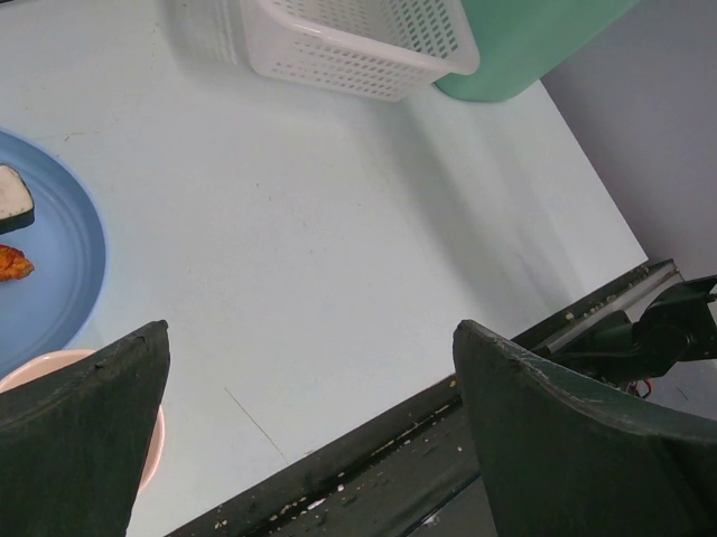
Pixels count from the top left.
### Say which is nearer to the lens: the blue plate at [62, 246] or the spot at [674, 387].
Comparing how far the blue plate at [62, 246] and the spot at [674, 387] are from the camera, the nearer is the blue plate at [62, 246].

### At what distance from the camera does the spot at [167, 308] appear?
The spot at [167, 308] lies at roughly 36.0 centimeters from the camera.

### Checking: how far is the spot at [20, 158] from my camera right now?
The scene depth at the spot at [20, 158] is 32.7 centimeters.

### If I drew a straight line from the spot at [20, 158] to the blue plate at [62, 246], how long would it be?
The estimated distance from the blue plate at [62, 246] to the spot at [20, 158] is 7.2 centimeters.

